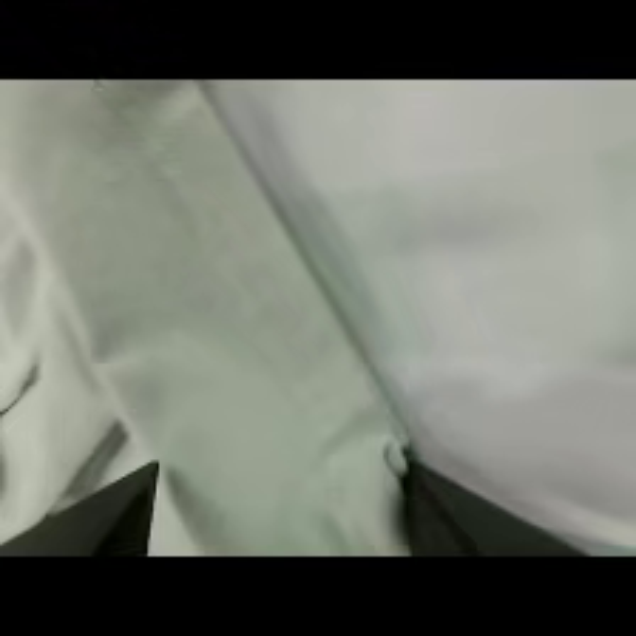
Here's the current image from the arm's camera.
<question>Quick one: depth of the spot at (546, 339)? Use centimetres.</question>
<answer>Roughly 13.9 centimetres</answer>
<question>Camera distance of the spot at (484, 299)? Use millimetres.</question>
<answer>Roughly 144 millimetres</answer>
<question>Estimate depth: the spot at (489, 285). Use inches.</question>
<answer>Roughly 5.6 inches</answer>
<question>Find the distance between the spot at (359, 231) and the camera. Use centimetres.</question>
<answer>Roughly 15.8 centimetres</answer>
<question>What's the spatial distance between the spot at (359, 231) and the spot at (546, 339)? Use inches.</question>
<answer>Roughly 2.0 inches</answer>
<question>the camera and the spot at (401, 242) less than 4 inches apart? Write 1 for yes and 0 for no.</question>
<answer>0</answer>
